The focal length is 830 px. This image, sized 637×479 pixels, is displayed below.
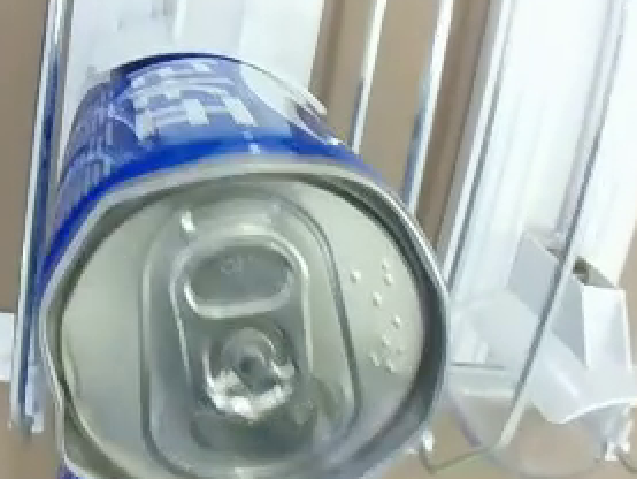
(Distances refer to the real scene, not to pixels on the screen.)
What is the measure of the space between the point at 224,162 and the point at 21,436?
0.647 feet

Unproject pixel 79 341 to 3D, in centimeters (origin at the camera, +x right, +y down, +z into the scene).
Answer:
(-2.7, 1.2, 9.2)

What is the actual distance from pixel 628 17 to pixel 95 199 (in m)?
0.204

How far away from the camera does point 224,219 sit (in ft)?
0.299

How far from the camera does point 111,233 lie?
88mm

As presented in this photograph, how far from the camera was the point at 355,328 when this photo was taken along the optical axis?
3.99 inches

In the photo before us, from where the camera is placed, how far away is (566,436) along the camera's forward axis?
0.982 feet

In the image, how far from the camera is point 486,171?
0.247m

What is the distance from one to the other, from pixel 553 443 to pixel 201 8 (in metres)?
0.200

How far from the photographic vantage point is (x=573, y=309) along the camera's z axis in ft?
0.739

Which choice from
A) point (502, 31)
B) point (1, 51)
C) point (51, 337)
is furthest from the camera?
point (502, 31)

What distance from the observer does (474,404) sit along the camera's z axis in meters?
0.269

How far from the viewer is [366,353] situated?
103mm

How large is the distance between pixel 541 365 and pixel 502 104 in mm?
76

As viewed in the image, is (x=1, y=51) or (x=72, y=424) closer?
(x=72, y=424)

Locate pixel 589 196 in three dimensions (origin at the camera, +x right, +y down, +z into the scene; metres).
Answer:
(0.087, -0.015, 0.257)

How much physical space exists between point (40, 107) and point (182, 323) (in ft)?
0.459

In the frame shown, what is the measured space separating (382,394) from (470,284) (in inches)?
6.19

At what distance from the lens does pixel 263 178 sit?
9.0cm

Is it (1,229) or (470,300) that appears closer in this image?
(1,229)

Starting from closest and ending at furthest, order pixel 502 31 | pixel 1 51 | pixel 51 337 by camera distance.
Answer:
pixel 51 337, pixel 1 51, pixel 502 31

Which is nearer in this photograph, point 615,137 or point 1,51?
point 1,51

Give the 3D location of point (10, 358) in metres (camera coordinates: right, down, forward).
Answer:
(-0.093, 0.035, 0.237)
